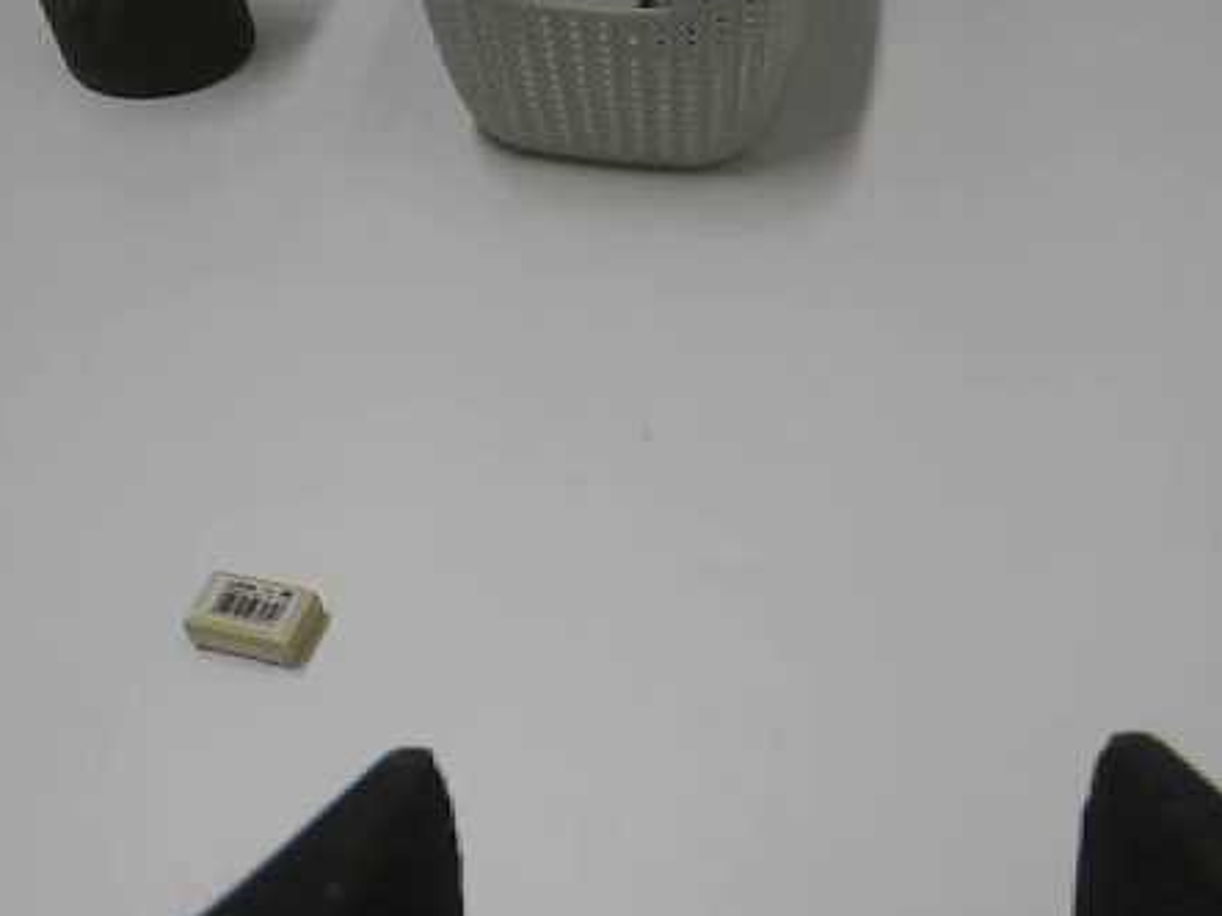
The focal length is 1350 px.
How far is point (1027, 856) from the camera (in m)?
0.364
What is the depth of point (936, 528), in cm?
43.2
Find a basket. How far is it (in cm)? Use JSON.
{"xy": [635, 81], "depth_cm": 49.8}
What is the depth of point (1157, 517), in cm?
43.7
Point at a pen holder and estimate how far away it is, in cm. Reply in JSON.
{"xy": [144, 17], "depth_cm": 53.9}
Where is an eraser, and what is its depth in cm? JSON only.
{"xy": [255, 616], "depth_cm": 39.0}
